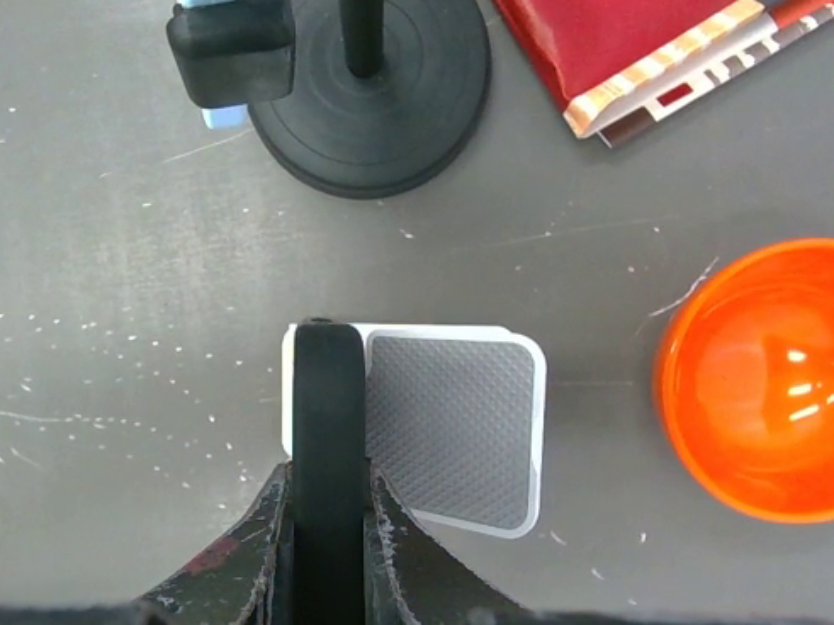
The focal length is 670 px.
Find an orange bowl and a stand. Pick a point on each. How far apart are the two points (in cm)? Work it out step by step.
Orange bowl: pixel (777, 360), depth ≈ 28.5 cm
Stand: pixel (383, 107), depth ≈ 29.1 cm
Gap across the image ≈ 20.3 cm
Depth gap = 29.1 - 28.5 = 0.6 cm
Total distance = √(gap across the image² + depth gap²) = √(20.3² + 0.6²) = 20.3 cm
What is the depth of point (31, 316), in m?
0.33
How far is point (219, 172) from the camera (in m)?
0.31
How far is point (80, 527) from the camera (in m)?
0.34
